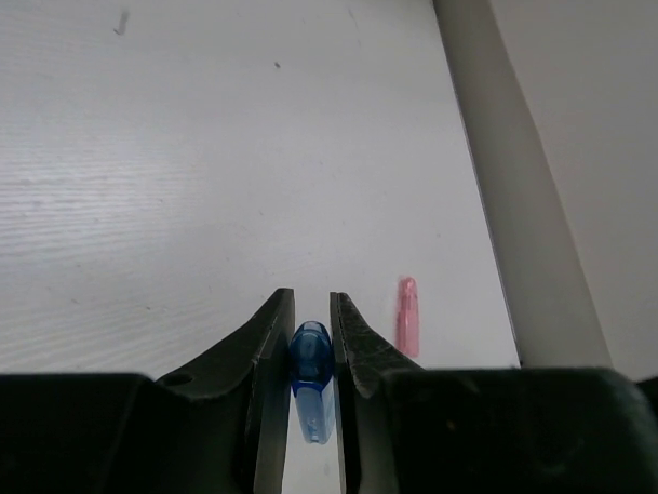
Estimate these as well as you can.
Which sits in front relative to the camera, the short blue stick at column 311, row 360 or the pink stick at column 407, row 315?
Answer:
short blue stick
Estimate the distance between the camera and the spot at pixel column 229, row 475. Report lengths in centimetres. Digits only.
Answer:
6.1
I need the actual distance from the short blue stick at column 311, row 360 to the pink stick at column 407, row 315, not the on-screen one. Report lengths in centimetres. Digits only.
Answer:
32.7
